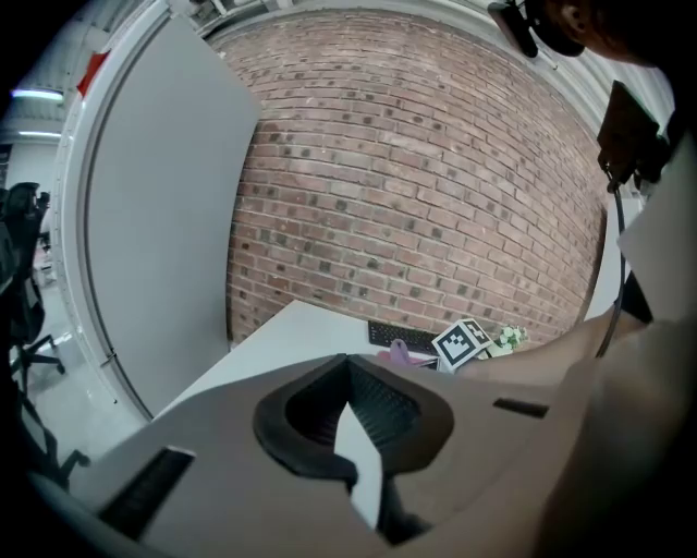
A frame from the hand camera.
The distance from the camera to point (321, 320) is fifty-seven centimetres.
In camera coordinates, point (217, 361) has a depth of sixty-three centimetres.
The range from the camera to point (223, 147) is thirty-eight centimetres.
